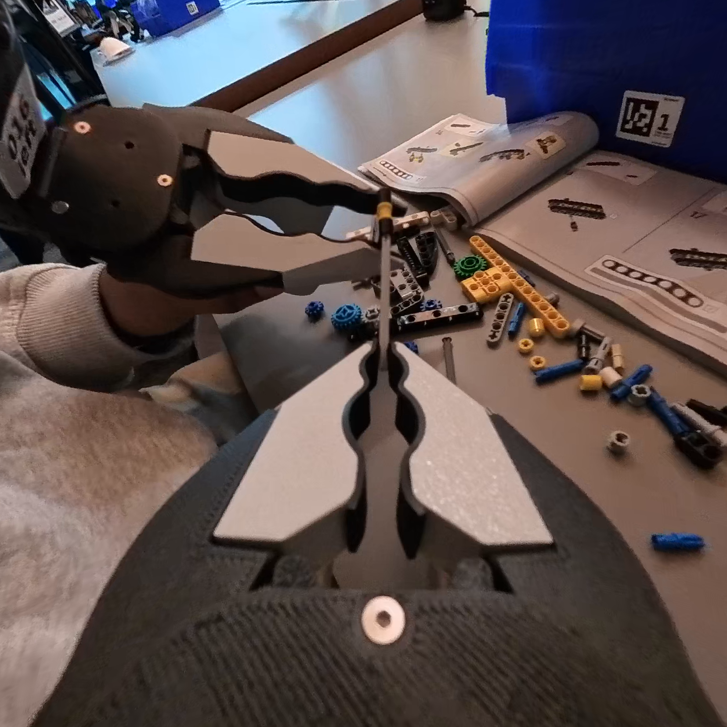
Query: checking depth order, pixel (327, 133) or the open instruction booklet at (676, 264) nearer the camera?
A: the open instruction booklet at (676, 264) B: pixel (327, 133)
Result: A
Query: Give me the range from the camera to the table at (648, 479).
A: 0.138 metres B: 0.097 metres C: 0.276 metres D: 0.195 metres
Result: A
Query: At what distance from the camera does pixel (74, 636) appear?
A: 0.068 metres B: 0.120 metres
Result: B
Query: 0.09 metres — is pixel (469, 351) closer than that to the camera?
A: Yes B: No
Result: B
Query: Distance, the table at (648, 479) to the open instruction booklet at (676, 264)?
A: 0.060 metres B: 0.275 metres C: 0.128 metres D: 0.588 metres
Result: C
Query: Depth to pixel (90, 516), please.
A: 0.151 metres B: 0.096 metres C: 0.237 metres
Result: A
